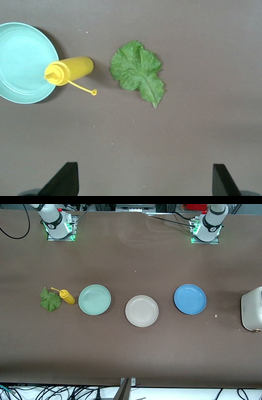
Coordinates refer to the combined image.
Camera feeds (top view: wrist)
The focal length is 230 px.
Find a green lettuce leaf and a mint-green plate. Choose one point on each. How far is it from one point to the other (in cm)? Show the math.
Green lettuce leaf: at (138, 70), depth ≈ 55.5 cm
Mint-green plate: at (6, 61), depth ≈ 57.3 cm
Difference in the image plane ≈ 33.5 cm
Depth difference = 57.3 - 55.5 = 1.8 cm
Straight-line distance = √(difference in the image plane² + depth difference²) = √(33.5² + 1.8²) = 33.5 cm
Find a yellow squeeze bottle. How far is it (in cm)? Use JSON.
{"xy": [68, 69], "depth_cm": 44.5}
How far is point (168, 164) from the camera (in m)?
0.62
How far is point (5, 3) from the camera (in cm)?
54.7
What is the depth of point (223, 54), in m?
0.55
